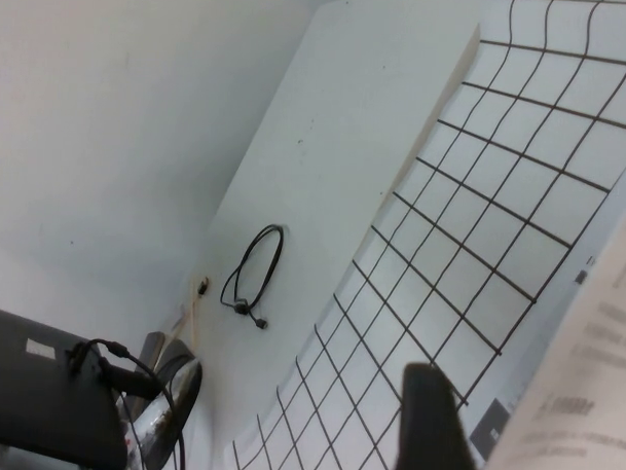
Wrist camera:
From the camera, how far is pixel x=246, y=364? around 78.6 centimetres
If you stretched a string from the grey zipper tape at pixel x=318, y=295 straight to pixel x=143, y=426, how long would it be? I don't see the grey zipper tape anywhere in the frame.
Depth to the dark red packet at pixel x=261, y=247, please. I can't tell, because I don't see any dark red packet.
Estimate how far from the lens the page at pixel x=585, y=375 is. around 34.8 centimetres
Checking: how far is pixel x=562, y=119 from pixel x=557, y=264? around 12.1 centimetres
